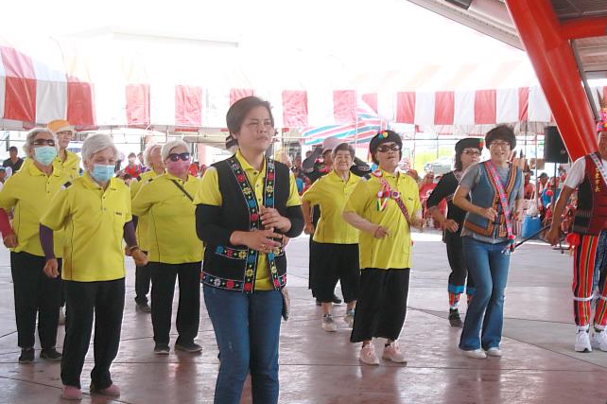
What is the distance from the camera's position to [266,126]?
392cm

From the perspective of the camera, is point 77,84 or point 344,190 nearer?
point 344,190

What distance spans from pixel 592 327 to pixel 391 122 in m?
15.6

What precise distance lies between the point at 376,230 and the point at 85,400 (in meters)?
2.27

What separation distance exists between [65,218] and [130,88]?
1326 cm

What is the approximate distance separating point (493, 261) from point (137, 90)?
13324 millimetres

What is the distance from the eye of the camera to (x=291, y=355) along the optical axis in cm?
639

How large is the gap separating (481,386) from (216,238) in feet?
8.37

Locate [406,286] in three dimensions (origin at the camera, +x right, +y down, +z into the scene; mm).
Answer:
(782, 641, 6024)

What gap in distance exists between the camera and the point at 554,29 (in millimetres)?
12156

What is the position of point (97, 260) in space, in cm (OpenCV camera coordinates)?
(-130, 37, 507)

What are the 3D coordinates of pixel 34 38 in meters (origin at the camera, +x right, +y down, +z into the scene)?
(-5.30, -3.22, 15.78)

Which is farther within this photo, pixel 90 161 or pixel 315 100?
pixel 315 100

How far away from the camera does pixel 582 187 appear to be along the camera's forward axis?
21.2 feet

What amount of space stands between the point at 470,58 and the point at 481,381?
17.8m

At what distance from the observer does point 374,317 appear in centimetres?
600

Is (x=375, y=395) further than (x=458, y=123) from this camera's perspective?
No

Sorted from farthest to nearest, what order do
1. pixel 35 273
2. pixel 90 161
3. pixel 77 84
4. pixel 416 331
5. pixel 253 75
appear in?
pixel 253 75
pixel 77 84
pixel 416 331
pixel 35 273
pixel 90 161

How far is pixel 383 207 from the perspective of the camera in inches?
234

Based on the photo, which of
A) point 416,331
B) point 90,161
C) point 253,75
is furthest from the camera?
point 253,75

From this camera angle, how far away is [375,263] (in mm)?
5952

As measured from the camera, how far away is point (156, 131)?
22780 mm

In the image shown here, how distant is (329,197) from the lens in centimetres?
751
